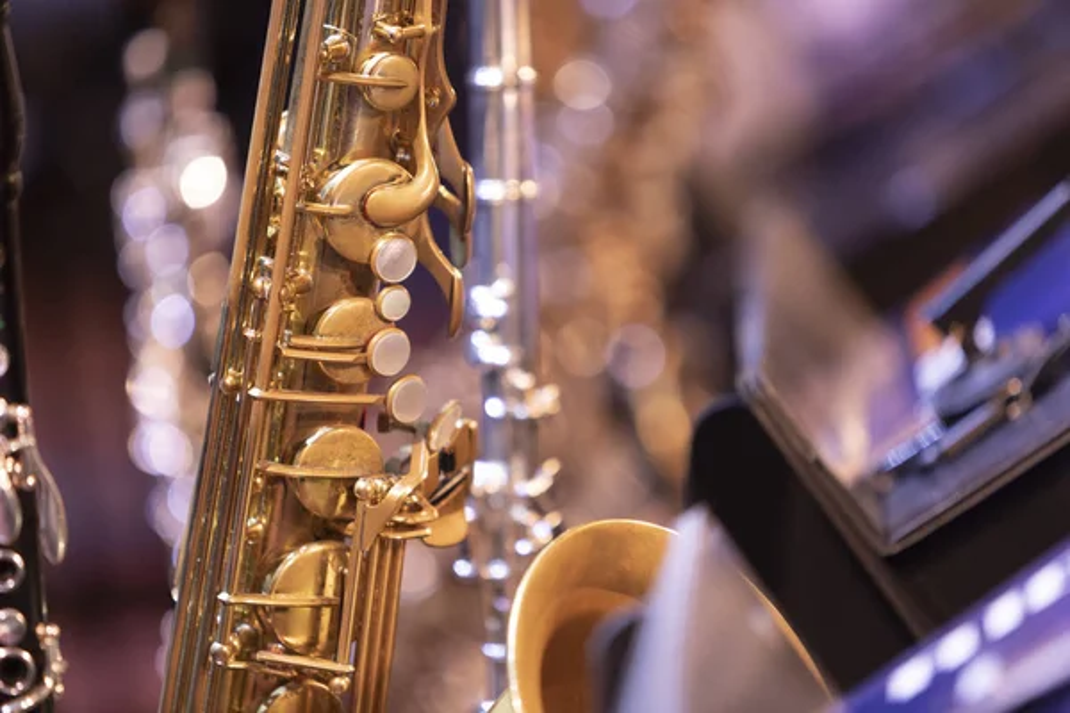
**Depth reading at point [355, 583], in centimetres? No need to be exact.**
It's 68 cm away.

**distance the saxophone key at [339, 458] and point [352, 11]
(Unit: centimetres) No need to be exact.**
15 cm or so.

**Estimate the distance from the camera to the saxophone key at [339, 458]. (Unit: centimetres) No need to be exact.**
68 cm from the camera.

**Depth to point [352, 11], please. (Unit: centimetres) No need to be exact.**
Depth: 66 cm.

